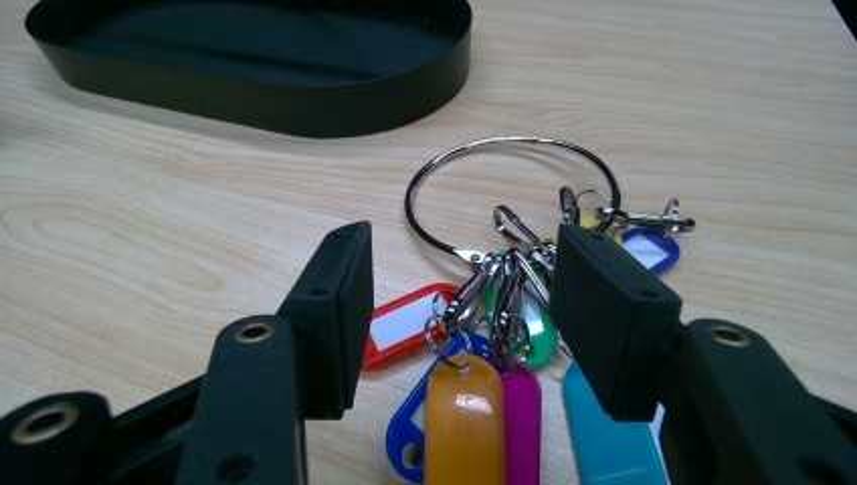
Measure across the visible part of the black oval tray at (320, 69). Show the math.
True size ~ 24.6 cm
Edge pixels: (57, 68), (467, 68)
Size in pixels = 467 - 57 = 410 px
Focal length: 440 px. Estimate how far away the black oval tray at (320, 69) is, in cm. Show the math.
Depth = focal length * true size / size in pixels = 440 * 24.6 / 410 = 26.4 cm
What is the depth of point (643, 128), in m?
0.230
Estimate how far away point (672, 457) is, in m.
0.068
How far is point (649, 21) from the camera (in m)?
0.315
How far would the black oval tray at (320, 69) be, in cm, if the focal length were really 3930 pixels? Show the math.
Depth = focal length * true size / size in pixels = 3930 * 24.6 / 410 = 235.8 cm
